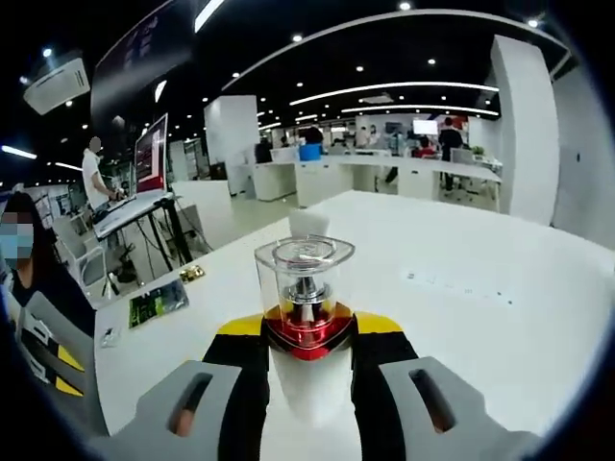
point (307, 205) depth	122.5 inches
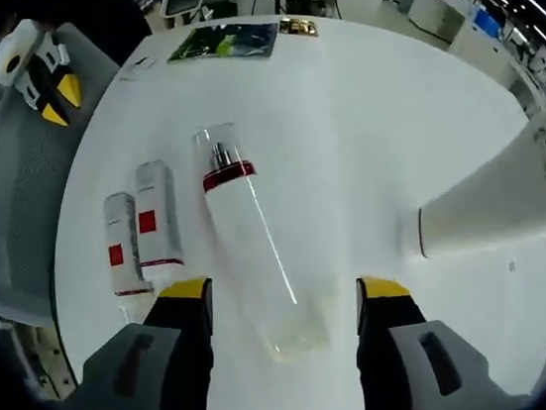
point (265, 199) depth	6.5 inches
